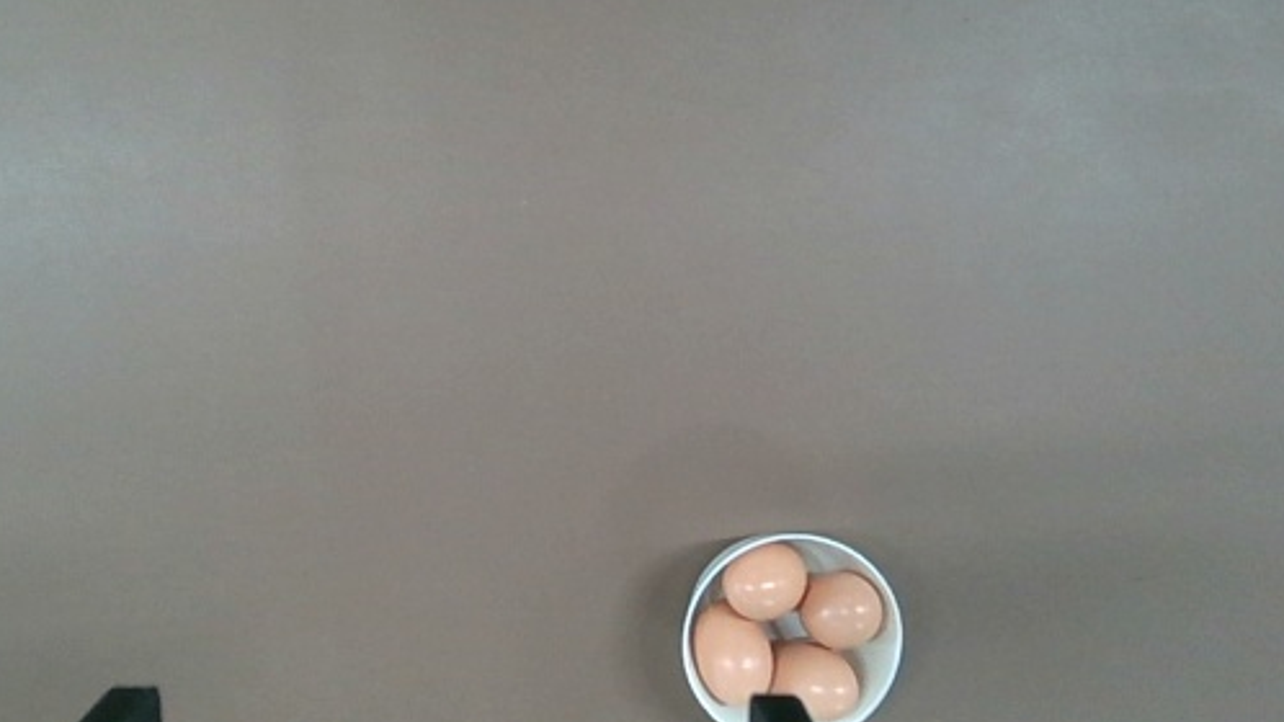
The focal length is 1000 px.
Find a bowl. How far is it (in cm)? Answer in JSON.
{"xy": [875, 658], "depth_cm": 53.9}
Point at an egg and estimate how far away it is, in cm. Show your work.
Position in the image: (733, 645)
Edge pixels: (696, 670), (763, 636)
Size in pixels = √((763 - 696)² + (670 - 636)²) = 75 px
Actual size ≈ 4.0 cm
Depth = focal length × actual size / size in pixels = 1000 × 4.0 / 75 = 53.3 cm
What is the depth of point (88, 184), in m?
0.551
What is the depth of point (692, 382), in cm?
56.4
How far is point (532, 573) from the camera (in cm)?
57.2
